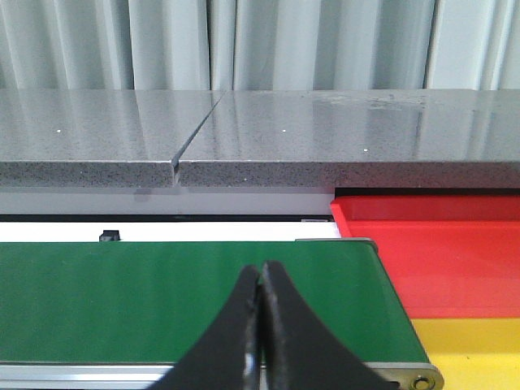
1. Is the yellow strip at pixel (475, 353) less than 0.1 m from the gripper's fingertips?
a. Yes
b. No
b
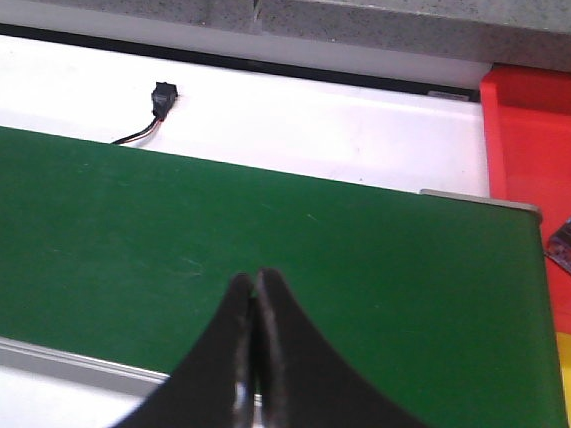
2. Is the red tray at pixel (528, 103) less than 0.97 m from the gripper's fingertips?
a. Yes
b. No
a
